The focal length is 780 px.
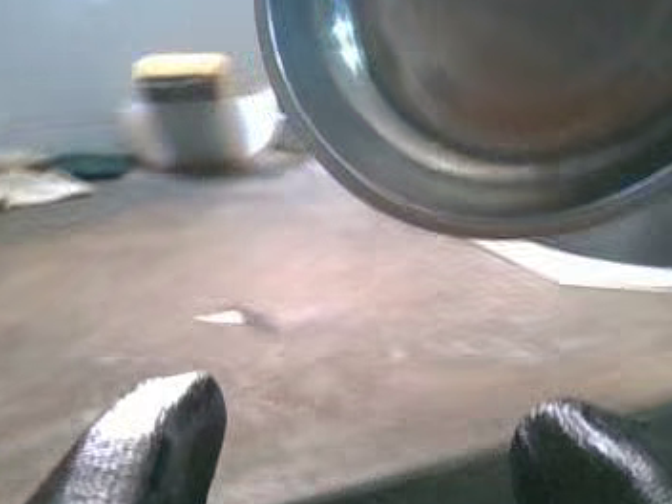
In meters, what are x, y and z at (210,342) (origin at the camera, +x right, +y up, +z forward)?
(-0.050, -0.036, 0.307)

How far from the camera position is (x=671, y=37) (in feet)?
0.755

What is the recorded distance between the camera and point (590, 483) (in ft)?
0.268

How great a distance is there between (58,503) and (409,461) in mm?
159

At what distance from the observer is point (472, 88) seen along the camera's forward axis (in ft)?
0.876

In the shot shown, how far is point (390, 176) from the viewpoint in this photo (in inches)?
10.93

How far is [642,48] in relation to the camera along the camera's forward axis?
0.774ft

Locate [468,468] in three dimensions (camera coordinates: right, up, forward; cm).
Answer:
(3.7, -6.1, 21.4)

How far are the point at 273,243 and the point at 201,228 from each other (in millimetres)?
67

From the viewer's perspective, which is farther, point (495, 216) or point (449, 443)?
point (495, 216)

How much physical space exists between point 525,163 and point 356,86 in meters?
0.067

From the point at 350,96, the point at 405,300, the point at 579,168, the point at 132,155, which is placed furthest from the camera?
the point at 132,155

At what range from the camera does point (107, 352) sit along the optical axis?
11.93 inches

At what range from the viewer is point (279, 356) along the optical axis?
29.0 cm

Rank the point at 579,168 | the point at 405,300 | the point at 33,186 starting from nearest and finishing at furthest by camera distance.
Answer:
the point at 579,168
the point at 405,300
the point at 33,186

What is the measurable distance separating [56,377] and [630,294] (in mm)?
245

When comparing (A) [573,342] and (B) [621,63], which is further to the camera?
(A) [573,342]

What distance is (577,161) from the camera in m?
0.255

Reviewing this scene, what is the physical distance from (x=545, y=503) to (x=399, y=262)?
0.315 m

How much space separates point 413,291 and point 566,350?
0.090m

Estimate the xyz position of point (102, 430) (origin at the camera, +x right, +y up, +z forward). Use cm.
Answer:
(-2.4, -1.9, 7.9)

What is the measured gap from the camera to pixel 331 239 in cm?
45.8

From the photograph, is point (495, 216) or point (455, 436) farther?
point (495, 216)
